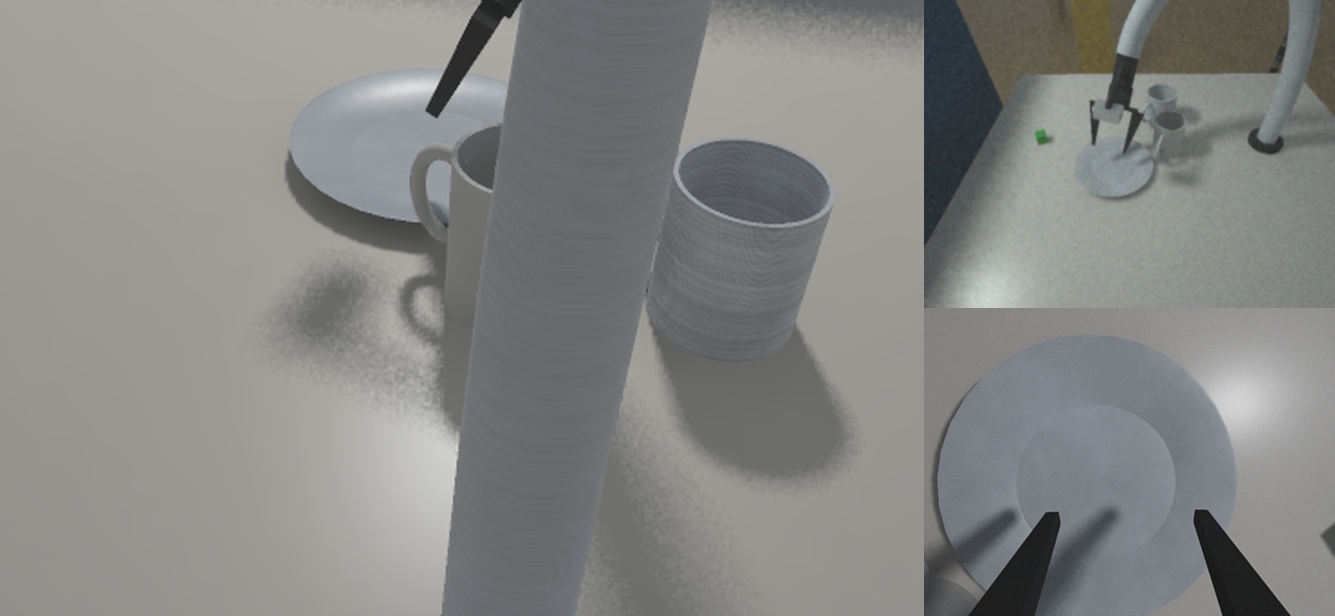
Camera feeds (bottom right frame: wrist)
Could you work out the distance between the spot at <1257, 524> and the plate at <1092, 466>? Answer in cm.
14.5

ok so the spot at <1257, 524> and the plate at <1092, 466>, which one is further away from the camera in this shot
spot at <1257, 524>

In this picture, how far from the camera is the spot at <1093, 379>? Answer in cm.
17.6

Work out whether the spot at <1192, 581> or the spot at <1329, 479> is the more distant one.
spot at <1329, 479>

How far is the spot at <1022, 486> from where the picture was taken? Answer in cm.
18.1

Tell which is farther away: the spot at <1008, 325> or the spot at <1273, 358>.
spot at <1273, 358>

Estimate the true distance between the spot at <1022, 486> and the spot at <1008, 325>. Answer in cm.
11.0

